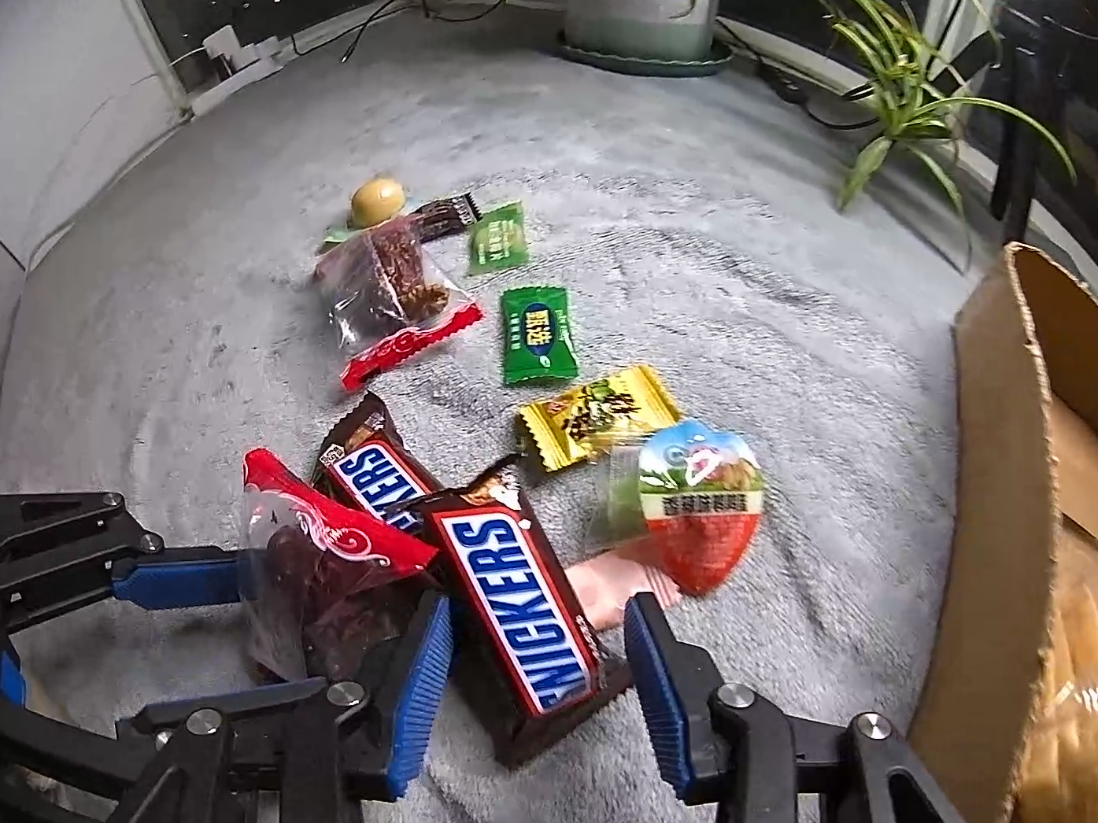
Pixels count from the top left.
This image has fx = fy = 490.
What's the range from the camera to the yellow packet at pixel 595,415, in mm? Approx. 152 millimetres
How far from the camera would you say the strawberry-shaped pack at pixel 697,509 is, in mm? Approx. 128 millimetres
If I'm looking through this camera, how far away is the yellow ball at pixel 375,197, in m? Approx. 0.201 metres
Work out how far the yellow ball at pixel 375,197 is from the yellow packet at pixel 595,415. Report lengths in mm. Approx. 161 millimetres
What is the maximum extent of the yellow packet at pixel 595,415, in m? Approx. 0.053 metres
